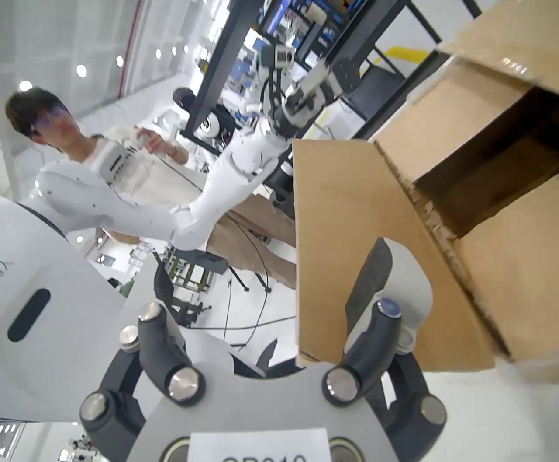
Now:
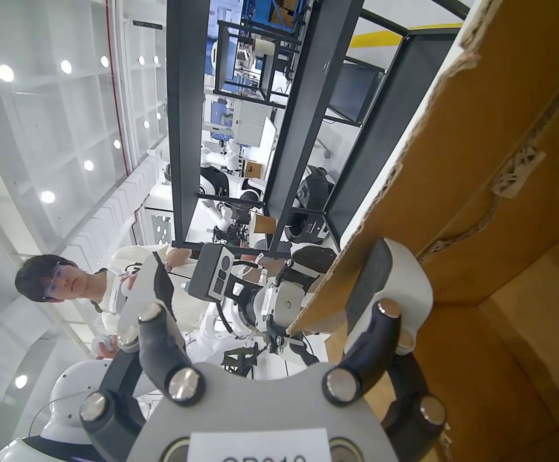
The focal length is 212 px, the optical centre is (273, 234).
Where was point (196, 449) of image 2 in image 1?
on the gripper
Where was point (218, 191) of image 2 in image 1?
[221, 132]
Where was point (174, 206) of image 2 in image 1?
[200, 91]
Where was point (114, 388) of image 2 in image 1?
on the gripper
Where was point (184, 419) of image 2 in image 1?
on the gripper
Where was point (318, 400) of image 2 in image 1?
on the gripper
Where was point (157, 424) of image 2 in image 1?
on the gripper
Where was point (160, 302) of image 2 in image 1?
on the gripper
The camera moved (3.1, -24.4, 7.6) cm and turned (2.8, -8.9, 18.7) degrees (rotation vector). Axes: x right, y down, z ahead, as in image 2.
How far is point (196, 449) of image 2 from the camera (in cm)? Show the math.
Same point in image 1: it moves with the camera, so can't triangulate
Estimated depth ≈ 4.7 cm
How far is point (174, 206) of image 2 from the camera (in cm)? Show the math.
Same point in image 1: (200, 91)
Lens distortion: too large to triangulate
Estimated depth ≈ 57.6 cm
